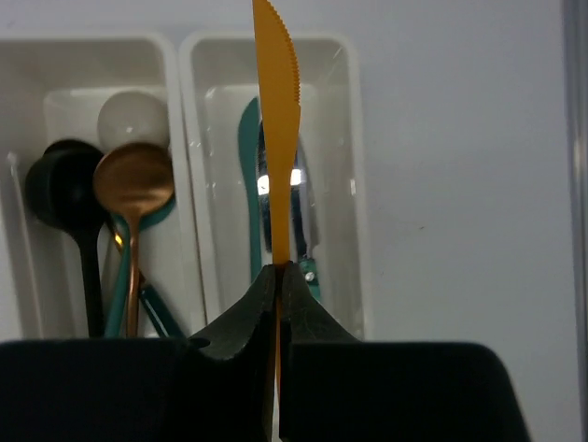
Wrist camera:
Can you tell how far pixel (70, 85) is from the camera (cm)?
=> Approx. 22.8 centimeters.
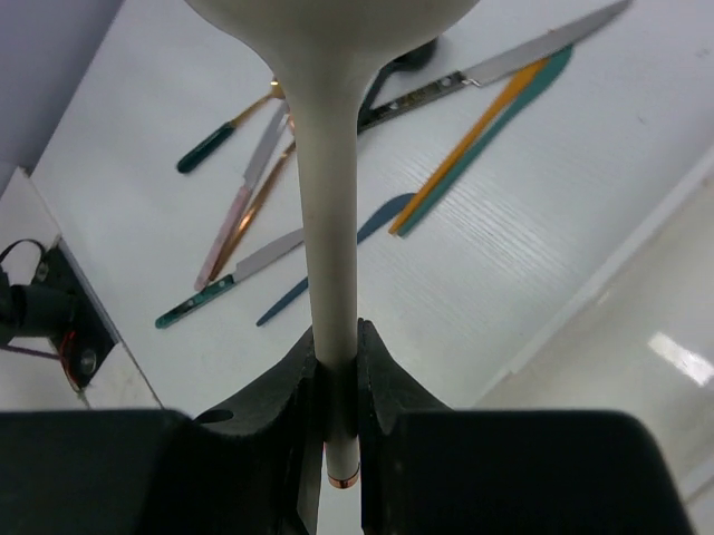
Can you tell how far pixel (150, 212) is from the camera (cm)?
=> Approx. 50.9 centimeters.
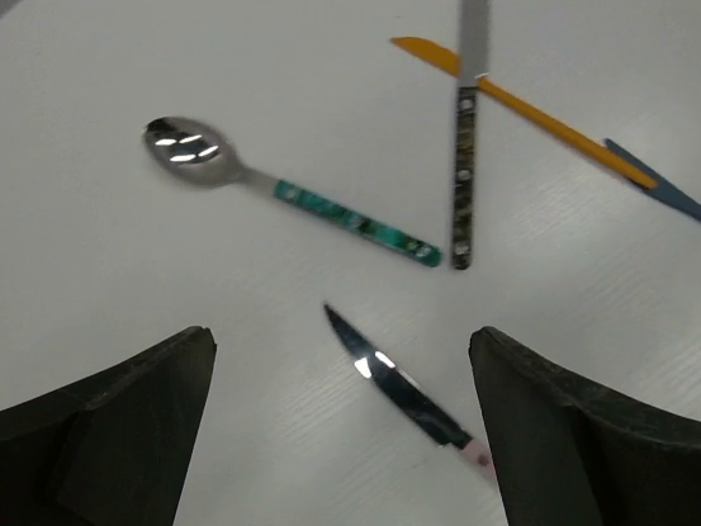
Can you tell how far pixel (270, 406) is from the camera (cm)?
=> Approx. 30.9 centimeters.
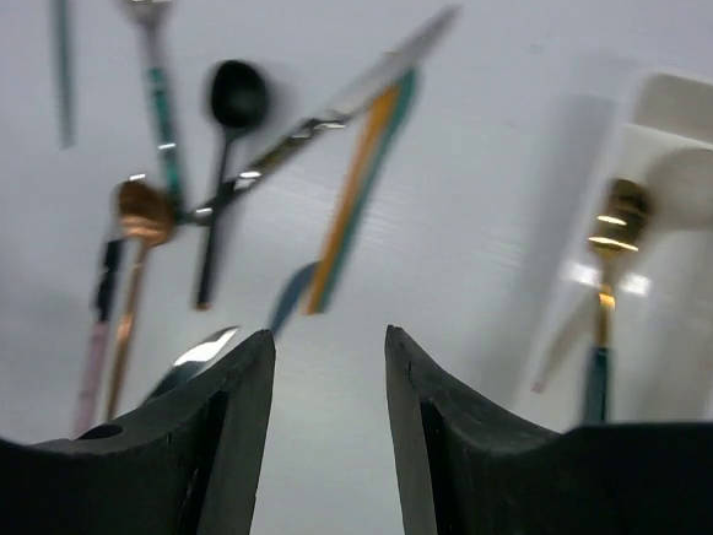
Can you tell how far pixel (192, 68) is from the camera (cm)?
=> Approx. 35.4 centimeters.
